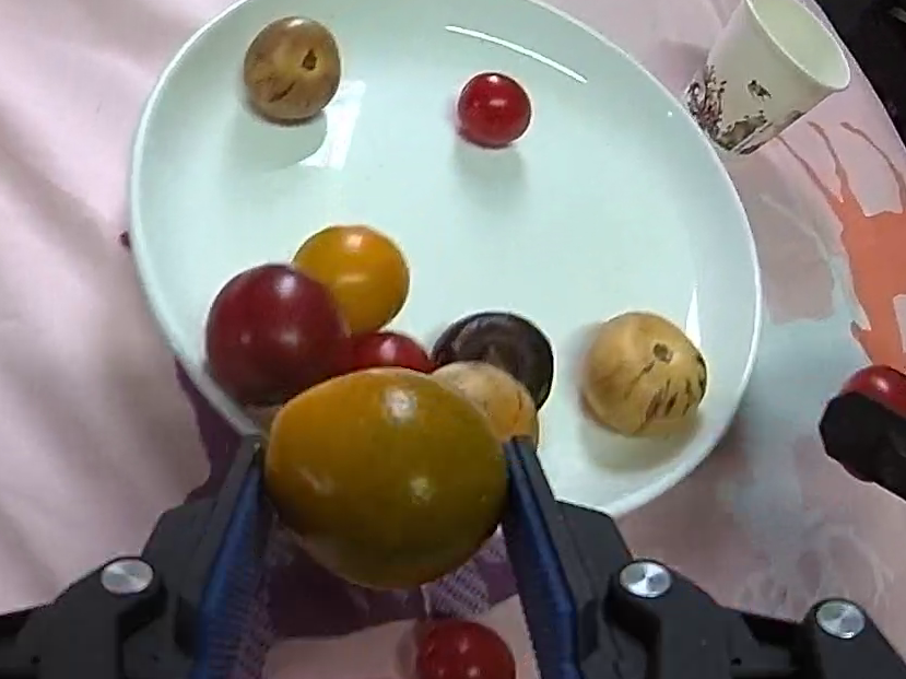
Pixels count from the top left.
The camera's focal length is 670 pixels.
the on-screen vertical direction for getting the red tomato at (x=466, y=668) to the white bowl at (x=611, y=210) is up
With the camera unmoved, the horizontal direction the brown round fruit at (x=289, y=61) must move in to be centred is right.
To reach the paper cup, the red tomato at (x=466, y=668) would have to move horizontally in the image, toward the right.
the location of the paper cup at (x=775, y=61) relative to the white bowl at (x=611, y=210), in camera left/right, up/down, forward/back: 8.3 cm to the right, 7.2 cm up and 2.4 cm back
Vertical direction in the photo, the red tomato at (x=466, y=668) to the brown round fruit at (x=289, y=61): up.
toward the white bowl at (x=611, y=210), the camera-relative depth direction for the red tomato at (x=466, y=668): farther
